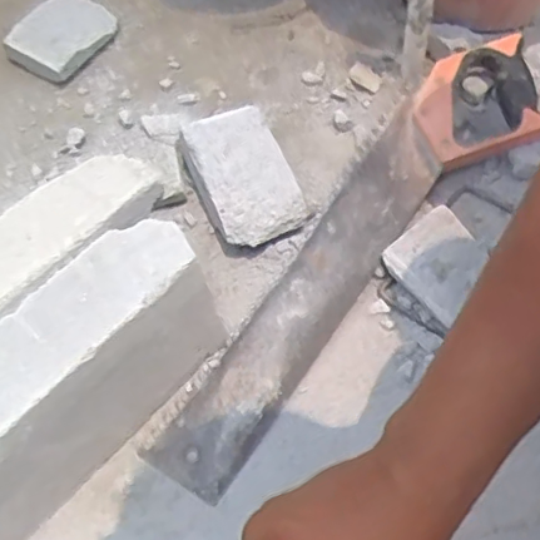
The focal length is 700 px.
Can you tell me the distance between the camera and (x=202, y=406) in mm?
547

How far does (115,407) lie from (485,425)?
0.991 feet

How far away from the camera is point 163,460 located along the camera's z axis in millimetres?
528

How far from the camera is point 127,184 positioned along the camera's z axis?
529 millimetres

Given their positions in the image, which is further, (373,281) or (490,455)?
(373,281)

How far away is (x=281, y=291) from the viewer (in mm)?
588

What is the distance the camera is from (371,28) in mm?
757

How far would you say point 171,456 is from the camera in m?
0.528

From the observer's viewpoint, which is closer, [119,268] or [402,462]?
[402,462]

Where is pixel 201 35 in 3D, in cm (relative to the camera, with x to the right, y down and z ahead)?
(-7.4, -25.5, 77.2)

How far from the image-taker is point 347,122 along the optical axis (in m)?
0.696

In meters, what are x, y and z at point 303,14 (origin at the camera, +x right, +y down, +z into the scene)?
(0.039, -0.285, 0.786)

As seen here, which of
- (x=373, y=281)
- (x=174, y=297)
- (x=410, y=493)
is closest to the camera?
(x=410, y=493)

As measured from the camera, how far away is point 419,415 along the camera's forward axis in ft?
1.005

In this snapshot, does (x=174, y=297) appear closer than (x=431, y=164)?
Yes

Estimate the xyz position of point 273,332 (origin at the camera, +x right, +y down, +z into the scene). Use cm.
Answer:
(0.4, 5.1, 57.3)

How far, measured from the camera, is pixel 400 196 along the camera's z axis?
0.623 metres

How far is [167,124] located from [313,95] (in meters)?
0.153

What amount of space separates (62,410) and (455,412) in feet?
0.906

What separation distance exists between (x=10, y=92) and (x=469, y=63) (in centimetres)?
46.7

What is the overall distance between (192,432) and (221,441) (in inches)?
0.93

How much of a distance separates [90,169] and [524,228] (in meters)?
0.359

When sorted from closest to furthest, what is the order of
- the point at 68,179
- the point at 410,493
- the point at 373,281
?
the point at 410,493 < the point at 68,179 < the point at 373,281
